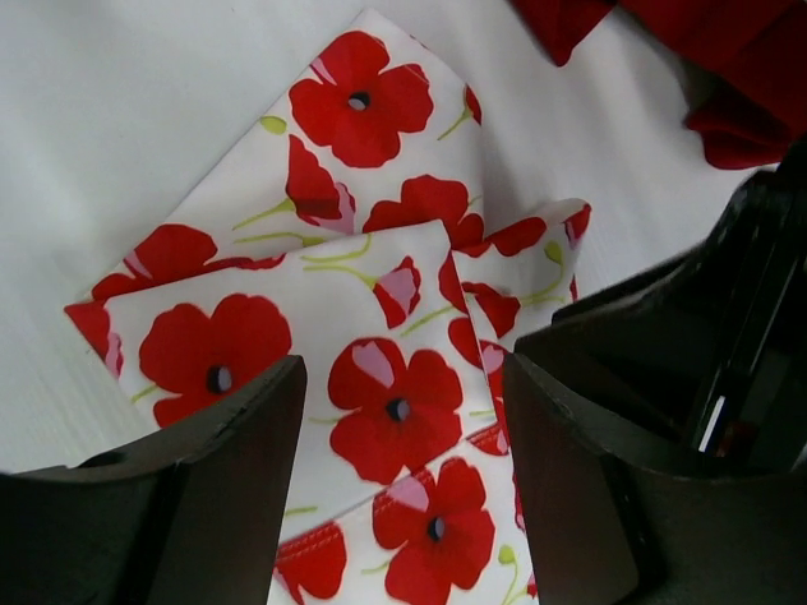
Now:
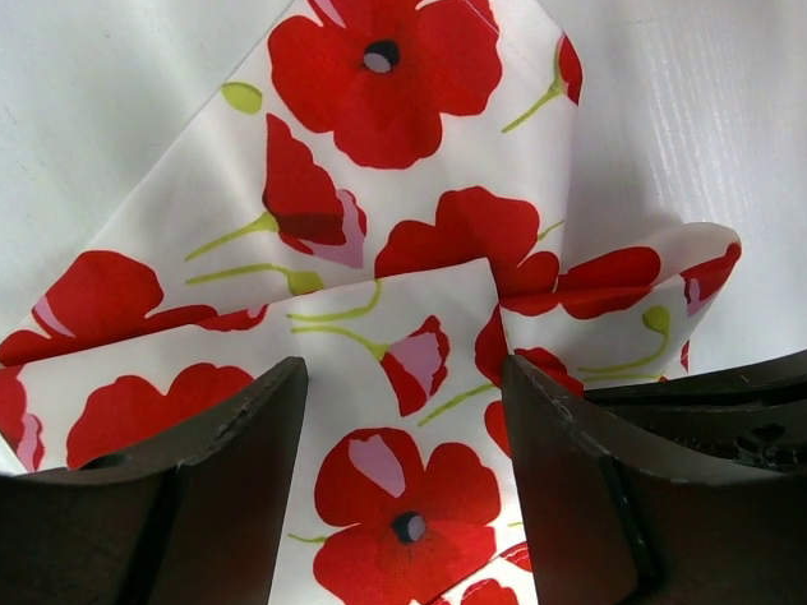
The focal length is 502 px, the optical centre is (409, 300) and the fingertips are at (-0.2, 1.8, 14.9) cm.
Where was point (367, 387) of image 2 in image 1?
[363, 308]
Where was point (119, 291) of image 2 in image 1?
[185, 249]
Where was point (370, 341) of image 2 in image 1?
[365, 274]
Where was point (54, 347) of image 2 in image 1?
[135, 285]
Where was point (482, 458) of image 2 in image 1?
[447, 361]
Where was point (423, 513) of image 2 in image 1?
[407, 399]
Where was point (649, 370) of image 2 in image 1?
[556, 294]
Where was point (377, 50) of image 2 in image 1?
[356, 97]
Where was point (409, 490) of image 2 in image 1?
[396, 382]
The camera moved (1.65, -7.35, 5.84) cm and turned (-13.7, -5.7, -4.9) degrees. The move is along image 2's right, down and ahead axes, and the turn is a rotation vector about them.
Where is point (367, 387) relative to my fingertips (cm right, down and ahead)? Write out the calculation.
Same point in image 1: (363, 308)
Lens distortion: small
Without the rotation = (363, 308) rotated by (13.7, 5.7, 4.9) degrees = (417, 184)
Parallax in y = 184 - 387 = -203 px
Pixels from centre = 184 - 300 = -116 px
Depth = (focal length * move down - pixels from centre * move ahead) / parallax = (502 * (-7.35) - (-116) * 5.84) / (-203) = (-3689.7 - (-677.44)) / (-203) = -3012.26 / (-203) = 14.8 cm
Right of the camera = (x - centre x) * depth / focal length = (367 - 409) * 14.8 / 502 = -1.2 cm
Down from the camera = (y - centre y) * depth / focal length = (387 - 300) * 14.8 / 502 = 2.6 cm
Offset = (right, down, depth) - fingertips = (-1.2, 2.6, 14.8) - (-0.2, 1.8, 14.9) = (-1.0, 0.8, -0.1) cm
Between the fingers? yes
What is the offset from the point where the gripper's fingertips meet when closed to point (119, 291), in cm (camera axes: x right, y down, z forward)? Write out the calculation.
Same point in image 1: (185, 249)
Lens distortion: small
Without the rotation = (185, 249) rotated by (13.7, 5.7, 4.9) degrees = (242, 109)
Parallax in y = 109 - 291 = -182 px
Pixels from centre = 109 - 300 = -191 px
Depth = (focal length * move down - pixels from centre * move ahead) / parallax = (502 * (-7.35) - (-191) * 5.84) / (-182) = (-3689.7 - (-1115.44)) / (-182) = -2574.26 / (-182) = 14.1 cm
Right of the camera = (x - centre x) * depth / focal length = (119 - 409) * 14.1 / 502 = -8.1 cm
Down from the camera = (y - centre y) * depth / focal length = (291 - 300) * 14.1 / 502 = -0.3 cm
Offset = (right, down, depth) - fingertips = (-8.1, -0.3, 14.1) - (-0.2, 1.8, 14.9) = (-7.9, -2.1, -0.8) cm
Between the fingers? no
